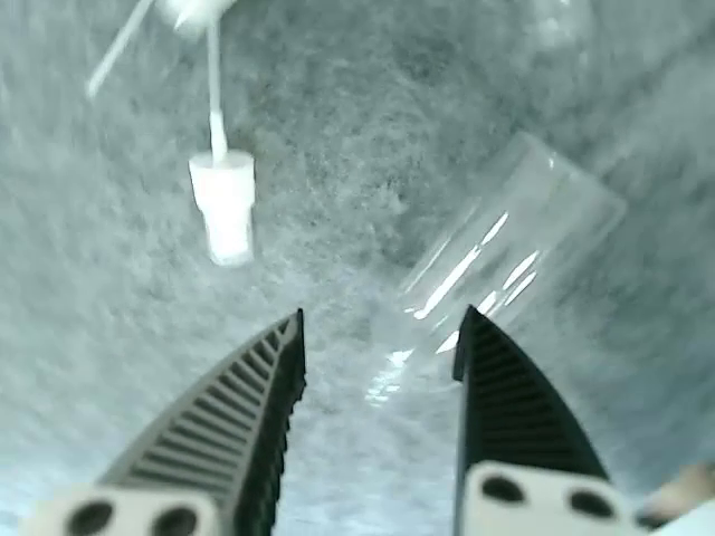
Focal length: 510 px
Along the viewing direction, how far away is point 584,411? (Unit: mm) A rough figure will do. Looks like 231 mm.
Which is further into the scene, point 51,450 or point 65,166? Point 51,450 is the farther one.
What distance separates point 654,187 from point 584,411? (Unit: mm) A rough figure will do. About 105 mm.
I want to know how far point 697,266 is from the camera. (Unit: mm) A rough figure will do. Roughly 199 mm.
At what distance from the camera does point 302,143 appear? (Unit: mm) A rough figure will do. Around 187 mm.
